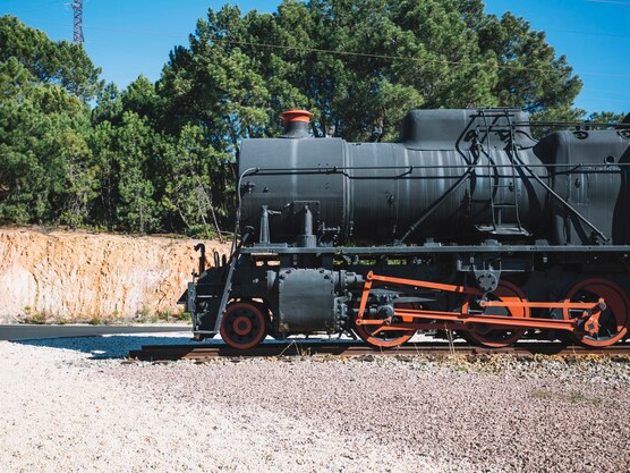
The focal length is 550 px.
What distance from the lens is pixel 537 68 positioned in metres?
26.5

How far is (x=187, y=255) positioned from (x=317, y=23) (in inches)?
494

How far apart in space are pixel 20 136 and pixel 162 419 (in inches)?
829

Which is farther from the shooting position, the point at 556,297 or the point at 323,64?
the point at 323,64

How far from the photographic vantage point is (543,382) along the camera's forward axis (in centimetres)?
685

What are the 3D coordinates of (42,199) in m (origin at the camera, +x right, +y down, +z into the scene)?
(-11.61, -1.59, 23.04)

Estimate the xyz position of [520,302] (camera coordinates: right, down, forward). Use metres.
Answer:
(3.29, 1.05, 8.80)

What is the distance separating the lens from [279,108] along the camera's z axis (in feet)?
78.1

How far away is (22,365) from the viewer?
828 cm

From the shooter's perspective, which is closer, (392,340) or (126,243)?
(392,340)

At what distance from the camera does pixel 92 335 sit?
505 inches

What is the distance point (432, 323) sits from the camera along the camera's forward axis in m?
8.85

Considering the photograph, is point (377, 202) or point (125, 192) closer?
point (377, 202)

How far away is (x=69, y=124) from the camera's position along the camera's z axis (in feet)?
81.3

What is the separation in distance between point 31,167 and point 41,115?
2553mm

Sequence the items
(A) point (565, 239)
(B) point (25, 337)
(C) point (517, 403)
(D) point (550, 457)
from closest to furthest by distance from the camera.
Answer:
1. (D) point (550, 457)
2. (C) point (517, 403)
3. (A) point (565, 239)
4. (B) point (25, 337)

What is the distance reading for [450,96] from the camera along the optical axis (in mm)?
22028

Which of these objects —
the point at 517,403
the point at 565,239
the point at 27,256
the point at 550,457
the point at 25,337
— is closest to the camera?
the point at 550,457

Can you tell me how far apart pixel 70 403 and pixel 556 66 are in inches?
1145

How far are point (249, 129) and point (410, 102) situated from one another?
6900mm

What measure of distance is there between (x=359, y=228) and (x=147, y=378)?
4.09m

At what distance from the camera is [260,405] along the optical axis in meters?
5.77

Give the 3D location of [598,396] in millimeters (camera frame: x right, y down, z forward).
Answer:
(3128, 1761, 6076)
